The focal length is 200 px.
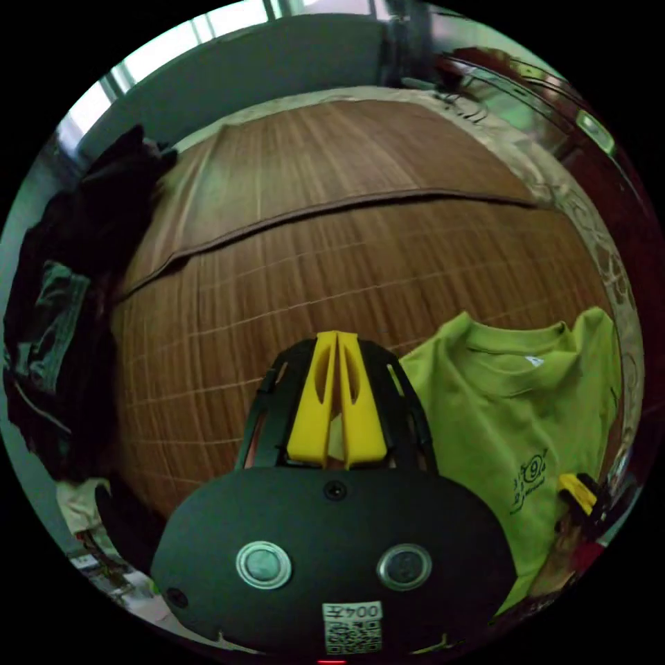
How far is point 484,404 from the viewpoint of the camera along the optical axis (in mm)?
209

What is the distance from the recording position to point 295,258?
0.272m

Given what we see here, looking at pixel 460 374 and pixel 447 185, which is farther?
pixel 447 185

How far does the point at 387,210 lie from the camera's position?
0.920 ft

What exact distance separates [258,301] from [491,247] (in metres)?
0.405

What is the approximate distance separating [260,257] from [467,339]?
1.076 ft

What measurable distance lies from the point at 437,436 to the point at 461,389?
0.067 m

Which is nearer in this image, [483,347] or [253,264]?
[483,347]

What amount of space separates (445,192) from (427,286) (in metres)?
0.242

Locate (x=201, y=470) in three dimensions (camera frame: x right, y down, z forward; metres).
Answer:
(-0.211, 0.207, 0.217)

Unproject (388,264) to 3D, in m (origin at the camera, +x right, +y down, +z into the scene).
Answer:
(0.075, -0.105, 0.261)

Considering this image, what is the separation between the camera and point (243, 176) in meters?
0.328

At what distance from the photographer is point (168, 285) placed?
28.0 centimetres

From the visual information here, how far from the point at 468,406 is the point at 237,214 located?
495 millimetres

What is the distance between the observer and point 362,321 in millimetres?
248

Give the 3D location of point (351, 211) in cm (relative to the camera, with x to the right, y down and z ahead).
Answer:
(2.6, -21.1, 28.4)

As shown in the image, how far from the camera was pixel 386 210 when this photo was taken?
0.921ft

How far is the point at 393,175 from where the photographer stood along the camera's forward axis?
11.81 inches

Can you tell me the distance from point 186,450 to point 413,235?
19.69 inches

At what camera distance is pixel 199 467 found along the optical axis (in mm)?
218
